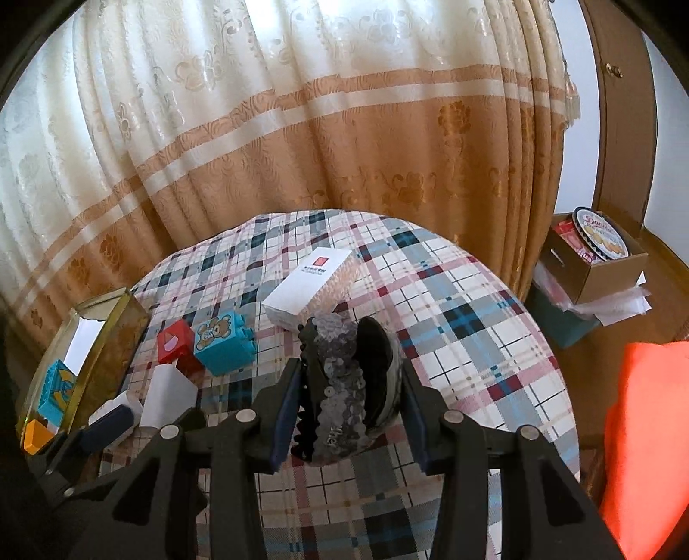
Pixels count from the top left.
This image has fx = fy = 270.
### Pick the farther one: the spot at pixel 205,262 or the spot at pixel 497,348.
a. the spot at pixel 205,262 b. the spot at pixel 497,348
a.

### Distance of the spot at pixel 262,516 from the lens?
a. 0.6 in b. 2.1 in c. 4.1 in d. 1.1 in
c.

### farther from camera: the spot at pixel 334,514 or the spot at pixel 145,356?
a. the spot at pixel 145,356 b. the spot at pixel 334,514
a.

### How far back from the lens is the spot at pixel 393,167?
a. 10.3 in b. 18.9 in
b.

